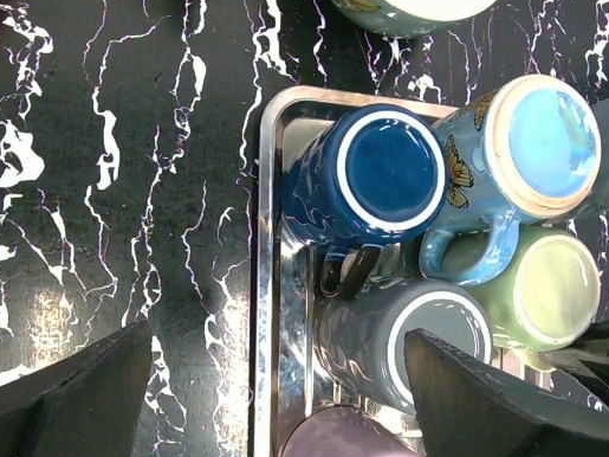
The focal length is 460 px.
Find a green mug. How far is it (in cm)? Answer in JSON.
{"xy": [541, 303], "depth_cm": 29.2}
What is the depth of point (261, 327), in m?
0.33
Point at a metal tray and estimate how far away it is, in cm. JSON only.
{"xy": [291, 384], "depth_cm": 33.6}
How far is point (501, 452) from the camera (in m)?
0.09
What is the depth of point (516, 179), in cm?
25.6
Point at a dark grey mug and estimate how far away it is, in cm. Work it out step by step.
Position in the image: (360, 330)
Edge pixels: (338, 380), (466, 292)
Size in pixels = √((466 − 338)² + (380 − 292)²) = 155 px
Physical size ≈ 10.3 cm
Distance from the camera = focal length × physical size ÷ size in pixels = 460 × 10.3 ÷ 155 = 30.6 cm
